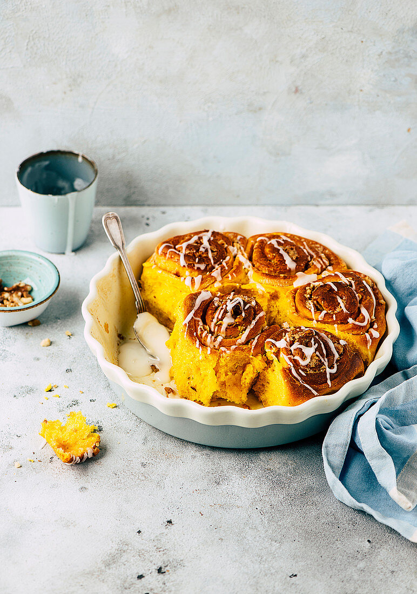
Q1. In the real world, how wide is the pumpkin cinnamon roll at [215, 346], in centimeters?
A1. 9.7 cm

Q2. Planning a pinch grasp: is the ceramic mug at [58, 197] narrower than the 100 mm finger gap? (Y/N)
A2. Y

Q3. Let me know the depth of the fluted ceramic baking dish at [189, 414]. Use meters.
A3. 0.638 m

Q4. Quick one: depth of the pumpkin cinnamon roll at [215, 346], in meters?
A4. 0.672 m

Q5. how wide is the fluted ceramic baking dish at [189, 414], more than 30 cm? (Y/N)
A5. N

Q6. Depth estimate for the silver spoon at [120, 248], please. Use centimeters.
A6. 75.1 cm

